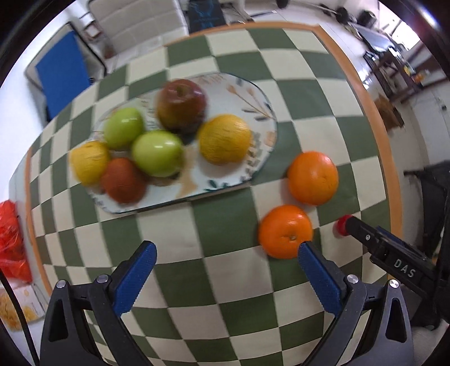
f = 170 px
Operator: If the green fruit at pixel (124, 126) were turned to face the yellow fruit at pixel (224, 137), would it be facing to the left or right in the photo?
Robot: right
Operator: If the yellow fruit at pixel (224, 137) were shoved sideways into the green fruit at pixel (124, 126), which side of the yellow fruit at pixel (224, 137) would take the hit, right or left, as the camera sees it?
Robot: left
